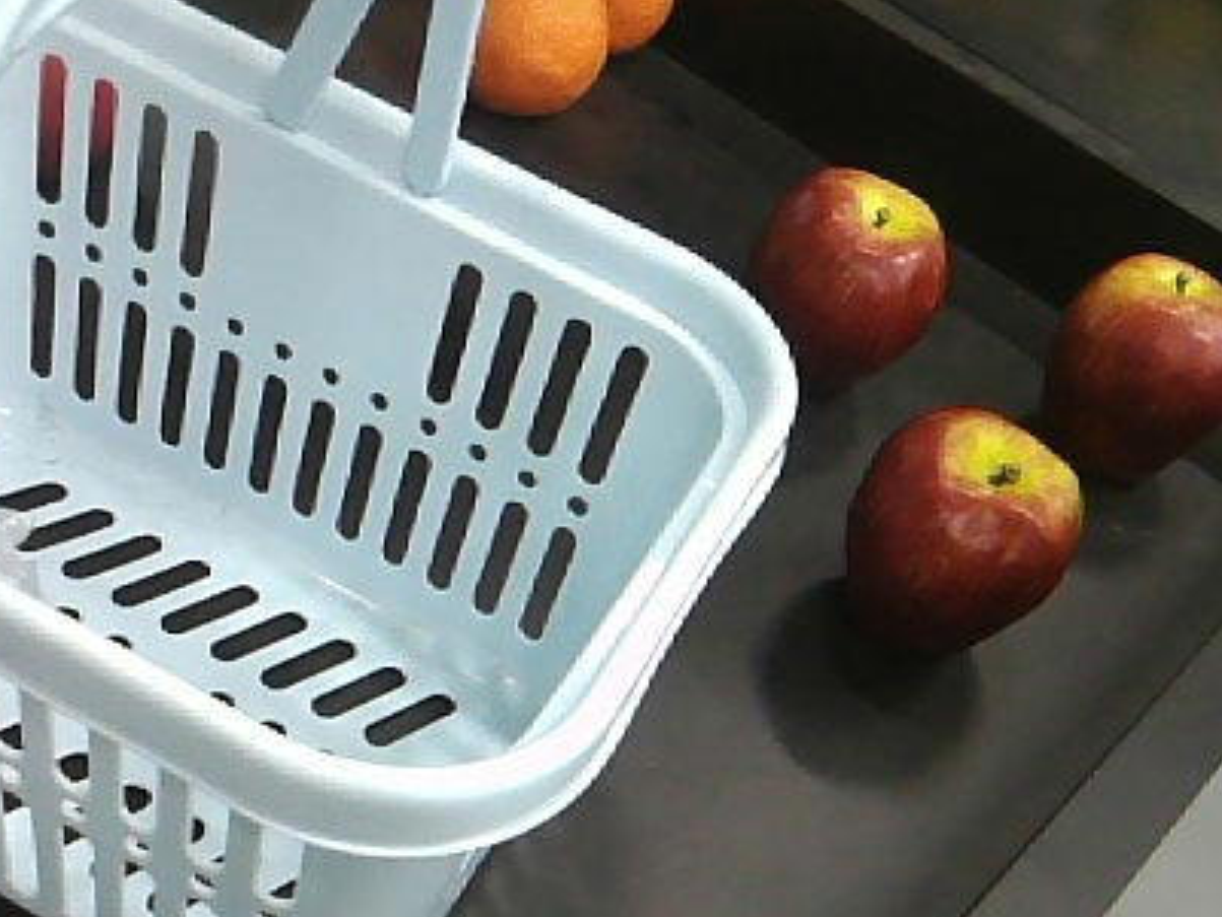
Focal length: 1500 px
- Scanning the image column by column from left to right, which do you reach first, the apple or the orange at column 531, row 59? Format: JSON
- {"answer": "the orange"}
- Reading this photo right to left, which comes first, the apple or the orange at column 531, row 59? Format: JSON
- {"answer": "the apple"}
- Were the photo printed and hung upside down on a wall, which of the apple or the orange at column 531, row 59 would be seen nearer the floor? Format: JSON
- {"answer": "the orange"}
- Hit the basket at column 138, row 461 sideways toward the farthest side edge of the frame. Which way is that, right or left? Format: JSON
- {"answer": "right"}
